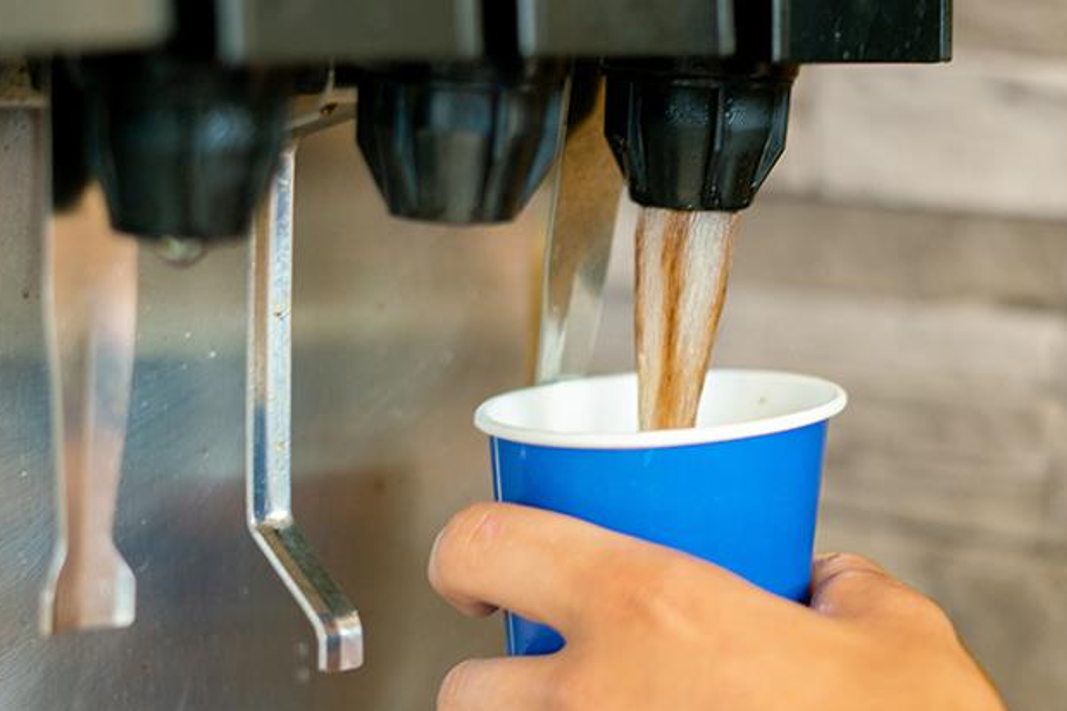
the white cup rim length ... 3.4 inches
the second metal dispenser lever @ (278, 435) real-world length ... 4.8 inches
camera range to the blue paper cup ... 23.9 inches
